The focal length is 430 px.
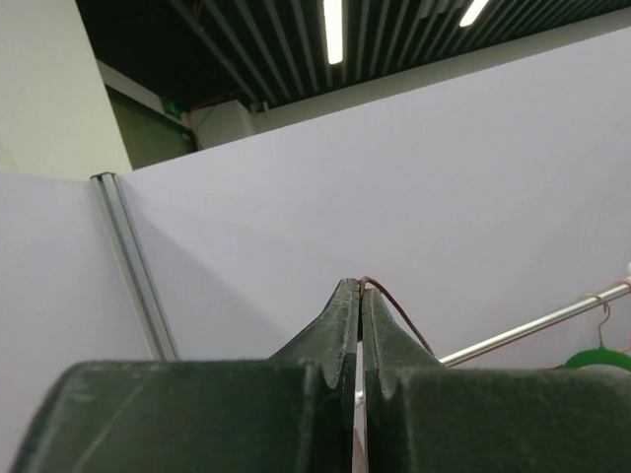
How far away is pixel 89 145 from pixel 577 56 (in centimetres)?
117.4

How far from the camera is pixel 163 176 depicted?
2.355 ft

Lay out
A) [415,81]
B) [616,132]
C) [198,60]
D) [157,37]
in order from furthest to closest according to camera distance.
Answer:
1. [415,81]
2. [198,60]
3. [157,37]
4. [616,132]

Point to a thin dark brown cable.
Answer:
(398,307)

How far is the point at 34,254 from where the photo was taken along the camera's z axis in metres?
0.543

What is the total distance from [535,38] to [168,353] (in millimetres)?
4098

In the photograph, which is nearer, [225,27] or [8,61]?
[8,61]

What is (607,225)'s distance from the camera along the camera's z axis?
2.284ft

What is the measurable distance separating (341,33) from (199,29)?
94.7cm

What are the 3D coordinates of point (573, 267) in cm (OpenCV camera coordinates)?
(45.8, 5.5, 70.6)

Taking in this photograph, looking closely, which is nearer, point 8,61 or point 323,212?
point 323,212

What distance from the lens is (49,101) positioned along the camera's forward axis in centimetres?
110.0

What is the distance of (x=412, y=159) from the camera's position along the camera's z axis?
701 millimetres

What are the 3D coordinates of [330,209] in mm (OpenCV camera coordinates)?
(28, -45, 714)

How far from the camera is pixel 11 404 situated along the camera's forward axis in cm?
46.0

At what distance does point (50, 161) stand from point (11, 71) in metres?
0.199

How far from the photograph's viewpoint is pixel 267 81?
142.25 inches

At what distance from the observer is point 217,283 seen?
730 millimetres
